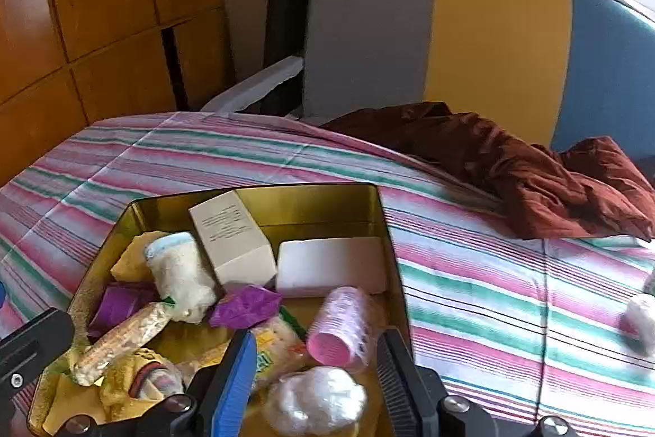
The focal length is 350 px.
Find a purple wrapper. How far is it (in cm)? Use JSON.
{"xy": [244, 306], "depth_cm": 25.2}
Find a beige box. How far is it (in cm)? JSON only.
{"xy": [230, 238], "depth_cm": 29.0}
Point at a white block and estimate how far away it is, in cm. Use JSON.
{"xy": [332, 266], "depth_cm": 30.4}
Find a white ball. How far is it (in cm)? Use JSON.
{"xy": [315, 401], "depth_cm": 19.7}
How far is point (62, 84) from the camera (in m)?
0.690
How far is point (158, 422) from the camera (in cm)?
6.7
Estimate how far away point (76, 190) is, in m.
0.479
